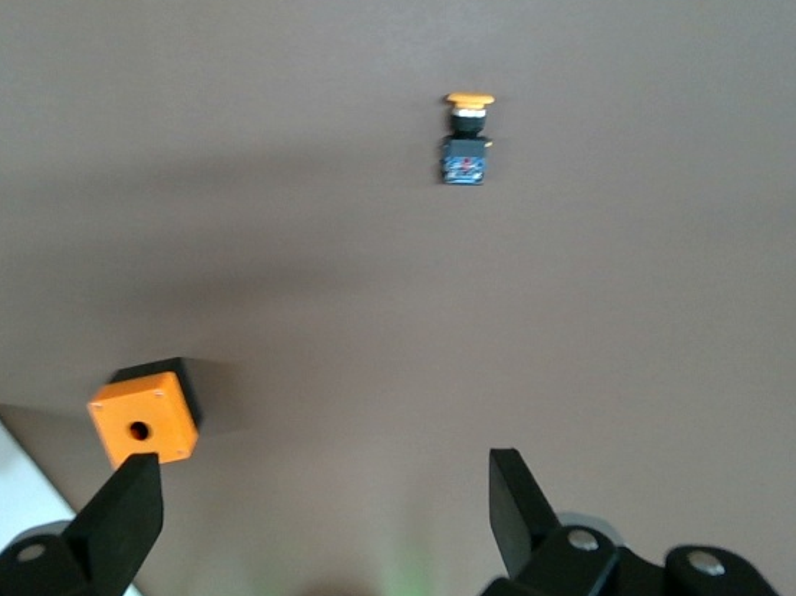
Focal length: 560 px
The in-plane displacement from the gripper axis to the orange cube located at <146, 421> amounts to 18.5 centimeters to the left and 13.1 centimeters down.
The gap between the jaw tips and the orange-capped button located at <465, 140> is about 36.8 centimeters.
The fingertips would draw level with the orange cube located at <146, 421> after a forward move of 33.7 centimeters.
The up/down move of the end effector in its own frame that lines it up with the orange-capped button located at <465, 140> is 12.3 centimeters up.
